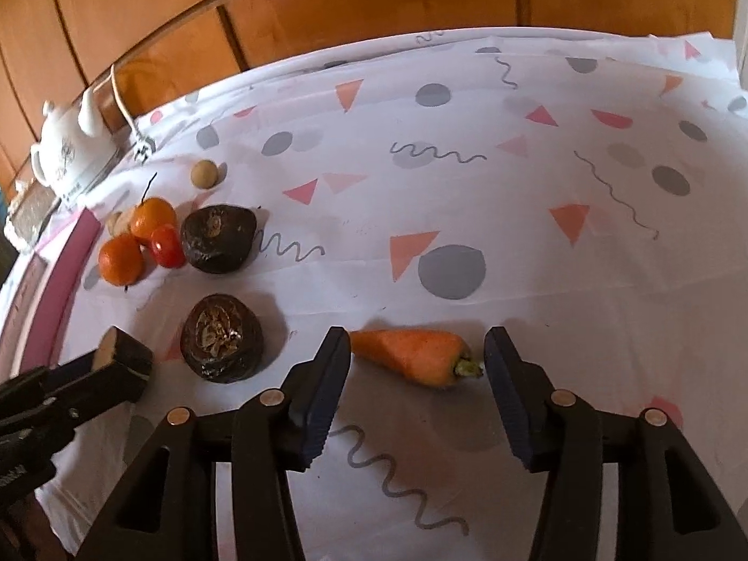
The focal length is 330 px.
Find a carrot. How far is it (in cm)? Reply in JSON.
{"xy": [433, 359], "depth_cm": 10.7}
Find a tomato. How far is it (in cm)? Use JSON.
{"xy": [166, 247], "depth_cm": 16.9}
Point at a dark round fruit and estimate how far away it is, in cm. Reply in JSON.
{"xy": [223, 335], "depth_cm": 12.0}
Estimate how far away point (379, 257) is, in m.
0.161
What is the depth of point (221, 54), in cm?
35.5
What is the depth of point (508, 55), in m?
0.239
